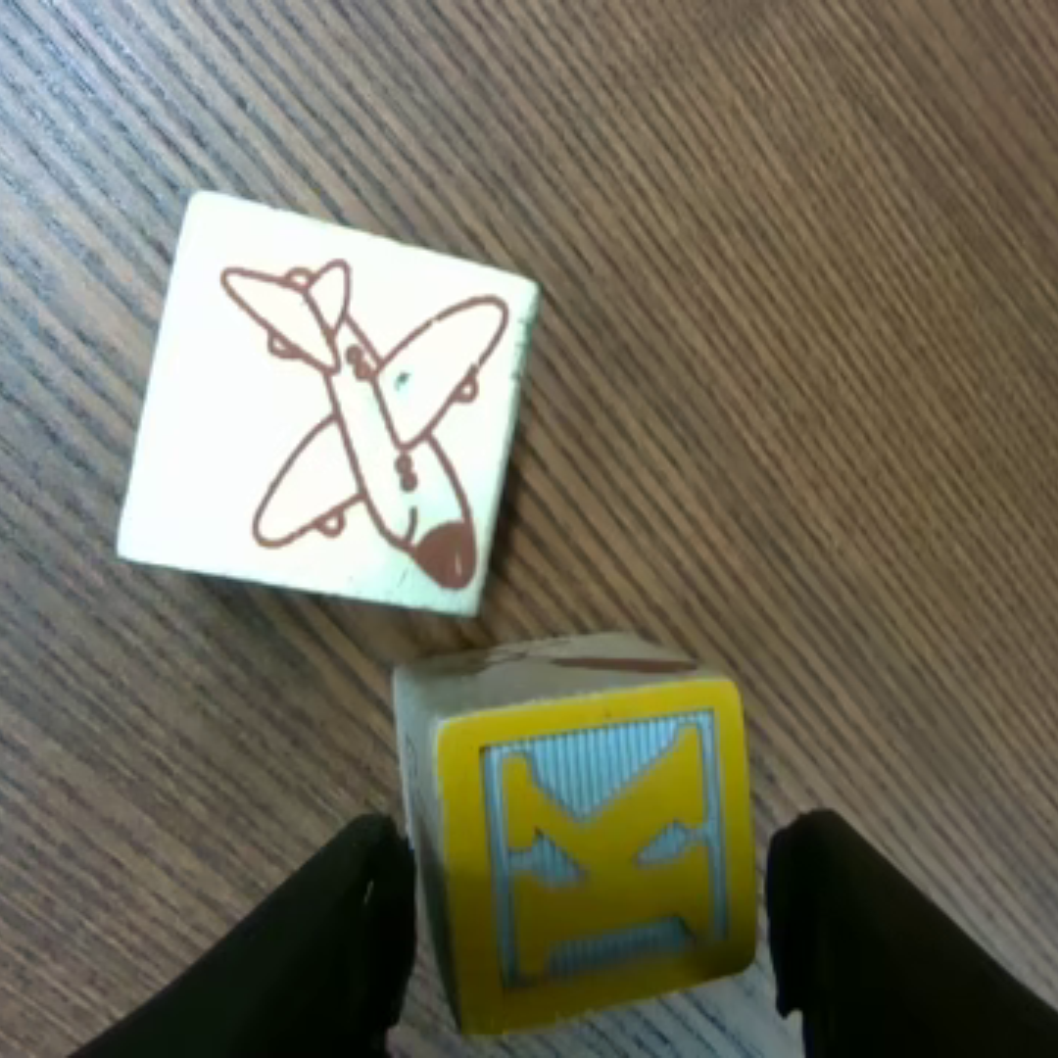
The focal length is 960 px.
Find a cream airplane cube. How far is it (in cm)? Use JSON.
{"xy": [339, 362], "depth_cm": 7.9}
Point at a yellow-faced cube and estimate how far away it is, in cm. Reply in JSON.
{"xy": [574, 736], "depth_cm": 8.4}
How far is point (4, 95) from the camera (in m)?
0.097
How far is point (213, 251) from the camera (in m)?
0.075
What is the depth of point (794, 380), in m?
0.127
